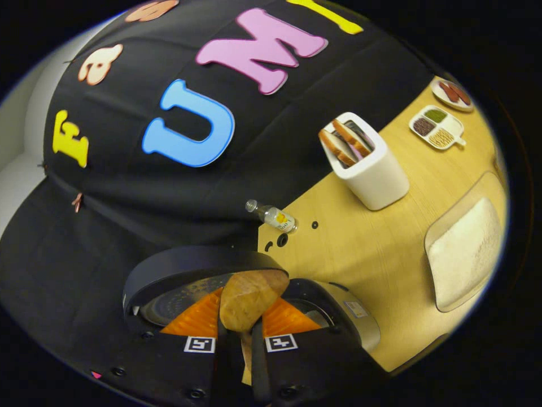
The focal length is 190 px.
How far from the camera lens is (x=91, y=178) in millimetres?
468

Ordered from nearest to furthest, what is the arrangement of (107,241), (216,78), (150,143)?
1. (216,78)
2. (150,143)
3. (107,241)

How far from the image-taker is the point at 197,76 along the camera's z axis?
379 millimetres

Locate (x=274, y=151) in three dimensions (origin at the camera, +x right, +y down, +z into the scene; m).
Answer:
(0.015, -0.199, 0.595)

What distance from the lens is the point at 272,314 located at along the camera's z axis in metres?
0.092

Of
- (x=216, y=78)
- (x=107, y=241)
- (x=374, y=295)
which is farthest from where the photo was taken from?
(x=107, y=241)

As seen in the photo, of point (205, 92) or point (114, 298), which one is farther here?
point (114, 298)

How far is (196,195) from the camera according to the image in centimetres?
65.6

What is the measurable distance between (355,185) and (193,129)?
1.662ft

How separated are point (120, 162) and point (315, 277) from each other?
0.808m

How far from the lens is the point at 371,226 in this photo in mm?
394

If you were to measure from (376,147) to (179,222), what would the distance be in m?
0.743

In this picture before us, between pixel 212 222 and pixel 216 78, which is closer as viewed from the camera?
pixel 216 78

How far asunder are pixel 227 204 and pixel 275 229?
22.5cm

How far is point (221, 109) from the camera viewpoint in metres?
0.472

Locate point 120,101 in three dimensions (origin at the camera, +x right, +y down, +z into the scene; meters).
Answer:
(-0.490, -0.419, 0.355)

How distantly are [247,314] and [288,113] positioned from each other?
1.890 feet

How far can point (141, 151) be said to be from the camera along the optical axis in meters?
0.503

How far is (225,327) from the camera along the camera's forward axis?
0.249 feet

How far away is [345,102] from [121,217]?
3.375 ft

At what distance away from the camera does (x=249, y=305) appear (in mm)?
86

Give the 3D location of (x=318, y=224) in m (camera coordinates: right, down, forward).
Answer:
(0.151, 0.072, 0.554)

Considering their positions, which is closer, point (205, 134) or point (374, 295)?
point (374, 295)
